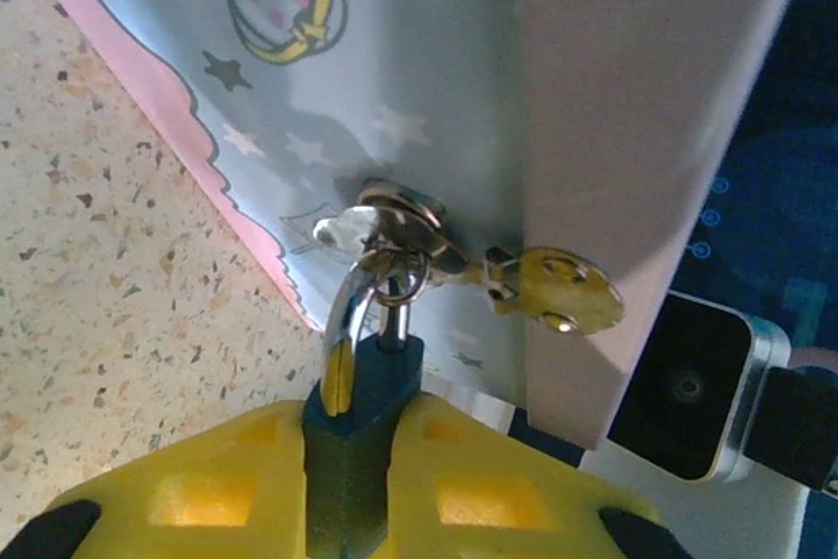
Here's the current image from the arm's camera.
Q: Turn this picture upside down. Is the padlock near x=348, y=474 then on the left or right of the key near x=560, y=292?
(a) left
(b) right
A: (b) right
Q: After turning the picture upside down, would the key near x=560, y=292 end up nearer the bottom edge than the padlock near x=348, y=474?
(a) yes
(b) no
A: (a) yes
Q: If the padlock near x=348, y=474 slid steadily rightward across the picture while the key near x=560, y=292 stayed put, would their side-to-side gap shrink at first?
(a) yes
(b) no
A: (a) yes
